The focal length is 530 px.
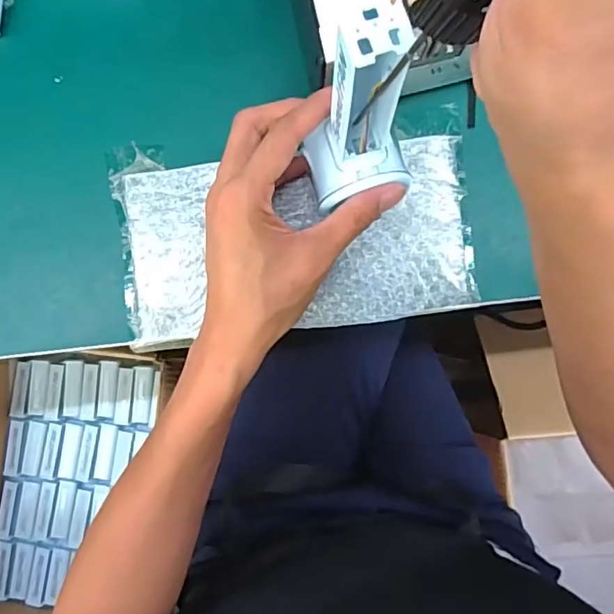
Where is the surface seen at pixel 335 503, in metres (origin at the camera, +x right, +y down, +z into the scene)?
(0.023, 0.172, 0.477)

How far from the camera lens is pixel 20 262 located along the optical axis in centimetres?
36.3

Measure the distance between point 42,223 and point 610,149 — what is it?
13.49 inches

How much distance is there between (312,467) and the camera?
19.05 inches

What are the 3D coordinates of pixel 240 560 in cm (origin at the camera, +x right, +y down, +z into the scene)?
(-5.3, 19.8, 42.0)

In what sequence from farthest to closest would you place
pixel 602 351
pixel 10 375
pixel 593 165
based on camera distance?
pixel 10 375
pixel 602 351
pixel 593 165

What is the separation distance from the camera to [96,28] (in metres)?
0.368

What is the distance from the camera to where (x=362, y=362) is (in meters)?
0.484

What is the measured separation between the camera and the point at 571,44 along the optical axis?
0.359 ft

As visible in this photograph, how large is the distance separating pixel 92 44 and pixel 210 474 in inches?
12.42

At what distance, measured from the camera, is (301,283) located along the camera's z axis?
301mm

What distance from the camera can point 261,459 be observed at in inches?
18.41

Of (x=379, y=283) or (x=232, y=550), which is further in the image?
(x=232, y=550)

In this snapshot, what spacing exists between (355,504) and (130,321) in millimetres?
255

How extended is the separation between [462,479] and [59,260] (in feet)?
1.292

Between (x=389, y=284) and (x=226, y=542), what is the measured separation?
0.266m

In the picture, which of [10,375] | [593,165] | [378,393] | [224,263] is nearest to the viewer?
[593,165]

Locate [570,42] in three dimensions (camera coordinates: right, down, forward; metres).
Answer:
(0.051, -0.052, 0.109)

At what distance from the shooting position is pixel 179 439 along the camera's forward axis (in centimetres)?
32.3

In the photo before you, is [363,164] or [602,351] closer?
[602,351]

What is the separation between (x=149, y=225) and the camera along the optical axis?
0.360 meters

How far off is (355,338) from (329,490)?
0.463ft

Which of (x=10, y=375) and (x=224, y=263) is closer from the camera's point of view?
(x=224, y=263)
